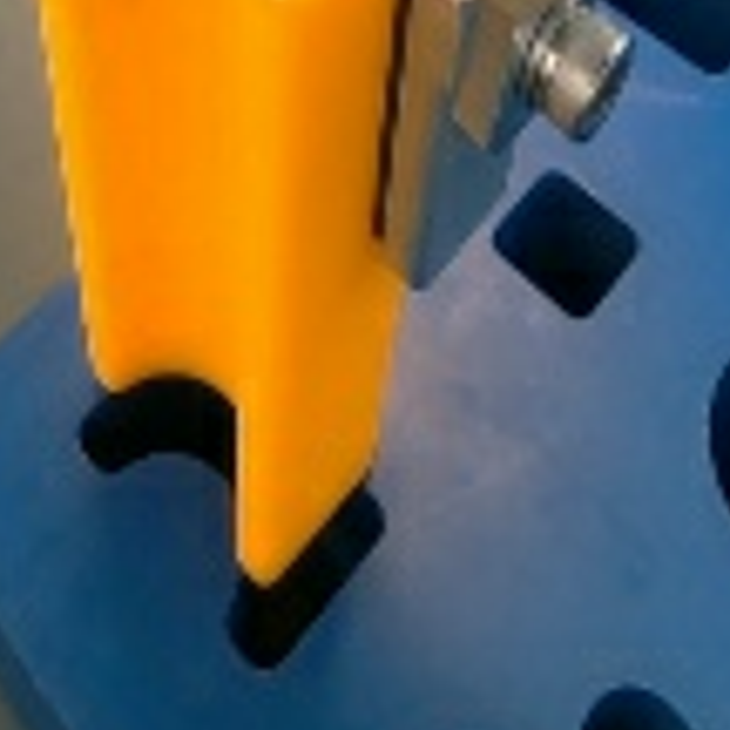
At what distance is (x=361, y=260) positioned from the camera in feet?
0.456

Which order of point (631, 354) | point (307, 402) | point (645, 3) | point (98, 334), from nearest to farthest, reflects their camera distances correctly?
1. point (307, 402)
2. point (98, 334)
3. point (631, 354)
4. point (645, 3)

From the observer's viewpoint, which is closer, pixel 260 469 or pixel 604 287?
pixel 260 469

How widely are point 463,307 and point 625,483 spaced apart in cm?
3.9

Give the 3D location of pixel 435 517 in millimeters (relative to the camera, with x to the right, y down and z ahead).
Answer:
(12, 19, 186)

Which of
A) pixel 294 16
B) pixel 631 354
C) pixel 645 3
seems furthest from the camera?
pixel 645 3

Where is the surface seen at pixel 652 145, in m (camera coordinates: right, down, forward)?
(0.060, -0.035, 0.230)

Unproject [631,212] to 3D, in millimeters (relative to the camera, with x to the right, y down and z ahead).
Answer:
(54, -24, 221)

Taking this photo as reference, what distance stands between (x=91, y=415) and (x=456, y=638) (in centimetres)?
7.2

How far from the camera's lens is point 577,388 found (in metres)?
0.200

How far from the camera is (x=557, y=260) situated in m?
0.238

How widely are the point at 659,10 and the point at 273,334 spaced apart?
0.582ft

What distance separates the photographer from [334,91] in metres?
0.114

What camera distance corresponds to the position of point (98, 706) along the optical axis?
6.56 inches

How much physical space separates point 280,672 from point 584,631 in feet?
0.163

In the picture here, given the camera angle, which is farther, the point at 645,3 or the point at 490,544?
the point at 645,3

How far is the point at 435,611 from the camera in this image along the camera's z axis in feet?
0.587

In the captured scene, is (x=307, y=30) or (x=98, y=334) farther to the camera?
(x=98, y=334)

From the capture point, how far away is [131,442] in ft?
0.667

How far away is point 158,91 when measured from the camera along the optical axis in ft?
0.475

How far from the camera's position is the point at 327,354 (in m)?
0.147
